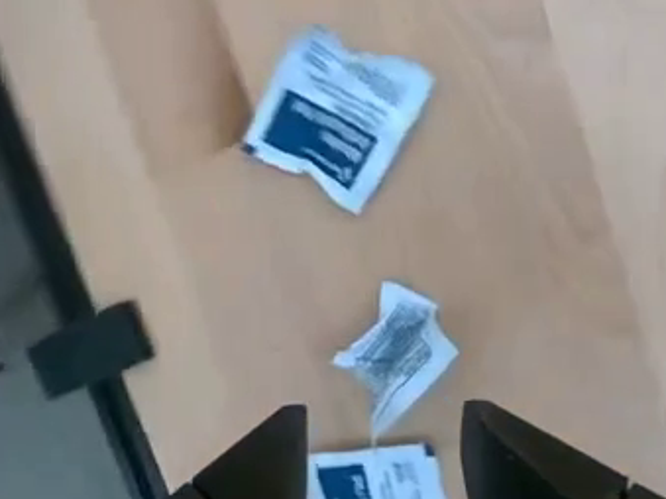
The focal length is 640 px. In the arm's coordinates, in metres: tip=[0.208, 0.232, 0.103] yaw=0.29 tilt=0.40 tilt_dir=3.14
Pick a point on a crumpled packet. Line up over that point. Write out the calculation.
Crumpled packet: pixel (395, 348)
Going straight down, the gripper lands at: (475, 305)
Gap right in the image ≈ -0.024 m
Gap up in the image ≈ -0.016 m
Image right, in the arm's axes = (cos(yaw), sin(yaw)) = (cos(0.29), sin(0.29)) = (0.958, 0.286)
Image up, in the arm's axes = (-sin(yaw), cos(yaw)) = (-0.286, 0.958)
Move = gap right · image right + gap up · image up = -0.024 · (0.958, 0.286) + (-0.016) · (-0.286, 0.958) = (-0.018, -0.022) m
New position = tip + move = (0.208, 0.232) + (-0.018, -0.022) = (0.190, 0.210) m
Distance to move = √((-0.018)² + (-0.022)²) = 0.028 m
Lined up before the move (within 0.02 m)? 0.028 ≥ 0.02, so no
